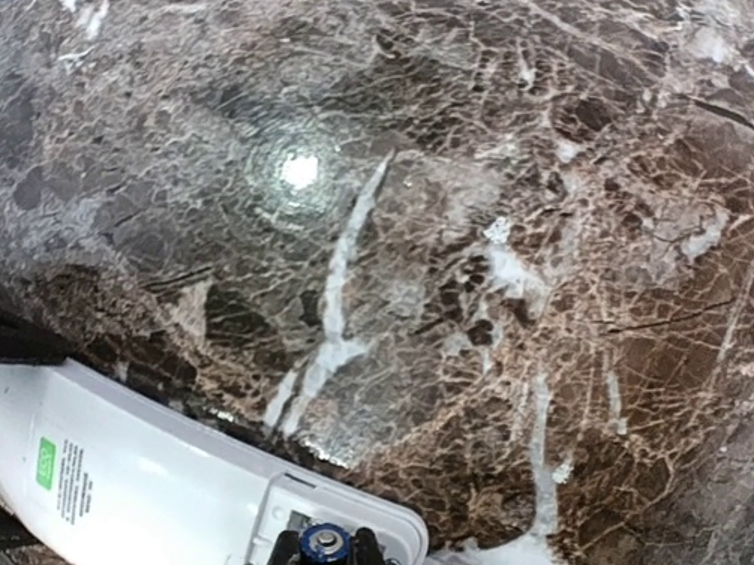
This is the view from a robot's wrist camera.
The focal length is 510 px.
Q: Which side edge of the image is the green ECO sticker at (x=48, y=453) not nearer to than the battery at (x=326, y=543), right or left?
A: right
Q: Which direction, right or left from the camera's perspective, does the green ECO sticker at (x=48, y=453) travel if someone pushes it directly toward the battery at (x=326, y=543)?
A: right
